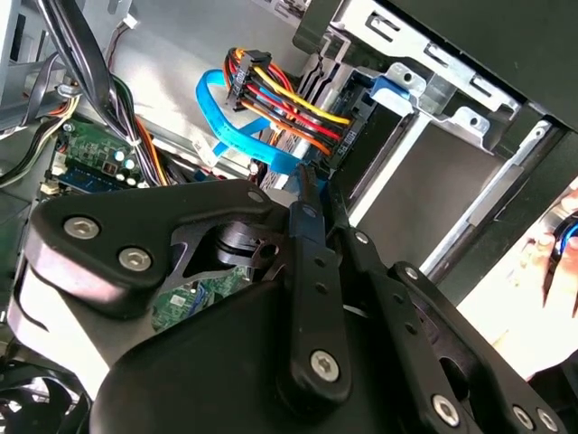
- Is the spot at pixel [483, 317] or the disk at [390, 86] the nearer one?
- the disk at [390, 86]
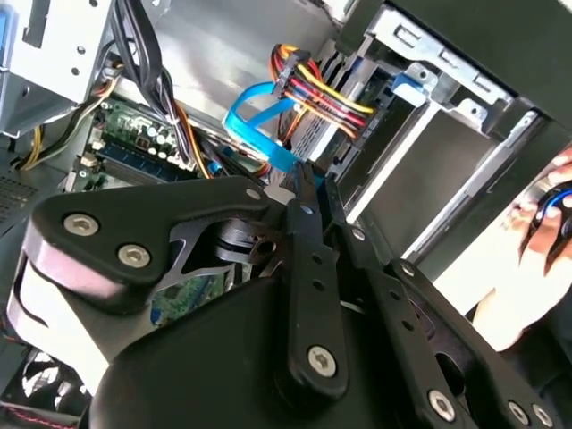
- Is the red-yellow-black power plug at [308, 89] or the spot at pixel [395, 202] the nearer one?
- the red-yellow-black power plug at [308, 89]
